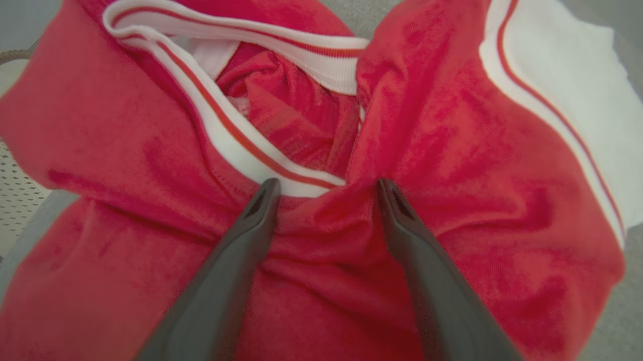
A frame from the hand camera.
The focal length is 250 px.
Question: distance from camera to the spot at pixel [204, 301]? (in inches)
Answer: 2.3 in

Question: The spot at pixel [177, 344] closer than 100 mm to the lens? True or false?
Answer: True

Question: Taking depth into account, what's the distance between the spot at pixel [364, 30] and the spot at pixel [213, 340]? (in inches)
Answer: 5.7 in

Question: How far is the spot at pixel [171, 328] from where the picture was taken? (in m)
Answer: 0.053 m

